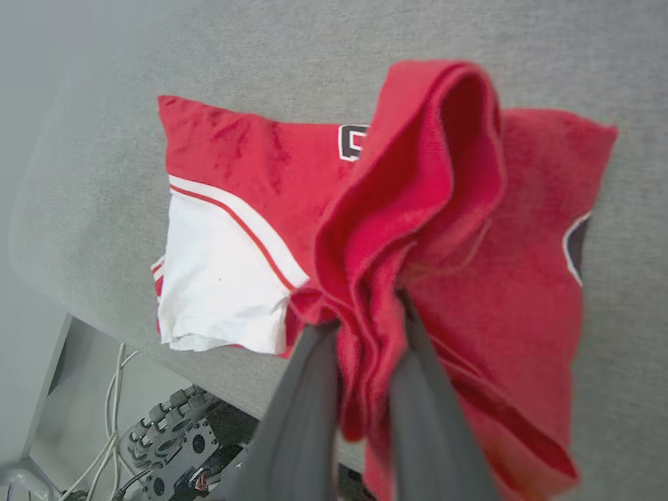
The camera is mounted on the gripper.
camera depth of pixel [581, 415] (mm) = 146
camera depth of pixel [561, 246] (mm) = 153
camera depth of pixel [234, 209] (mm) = 238
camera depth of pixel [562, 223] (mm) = 154
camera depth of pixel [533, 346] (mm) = 148
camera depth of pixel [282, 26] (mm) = 288
